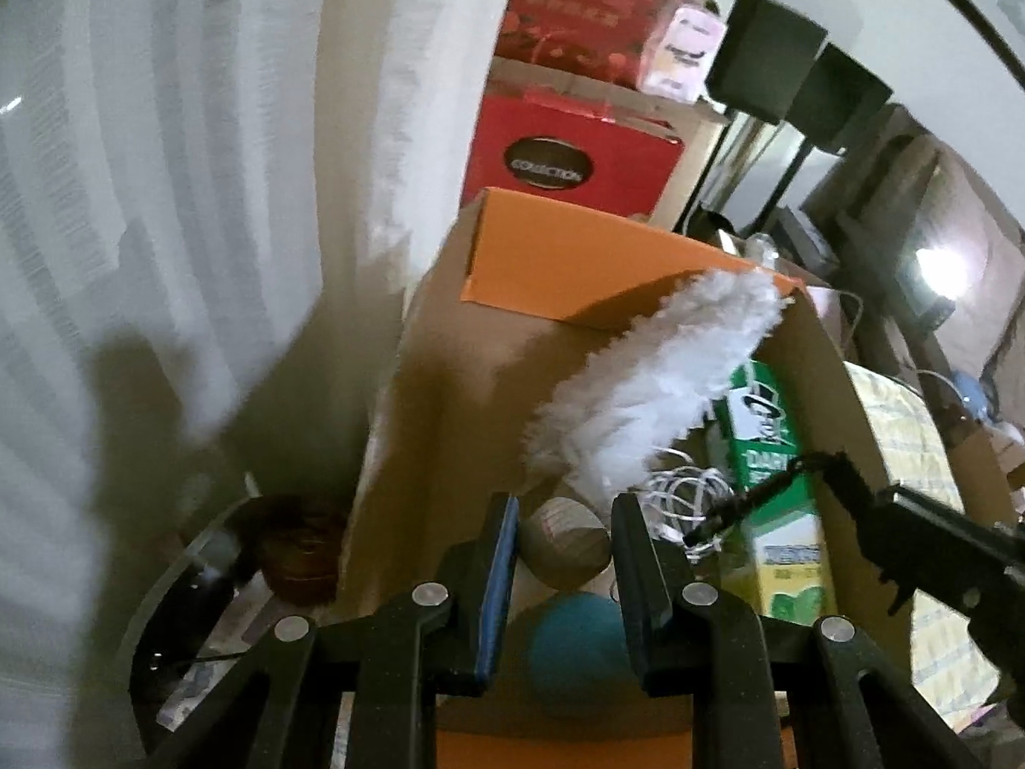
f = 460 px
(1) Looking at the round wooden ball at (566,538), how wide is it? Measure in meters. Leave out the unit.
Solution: 0.02
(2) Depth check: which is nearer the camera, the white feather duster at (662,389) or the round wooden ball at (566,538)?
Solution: round wooden ball
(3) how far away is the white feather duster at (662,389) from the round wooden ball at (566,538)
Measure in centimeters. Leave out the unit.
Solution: 13
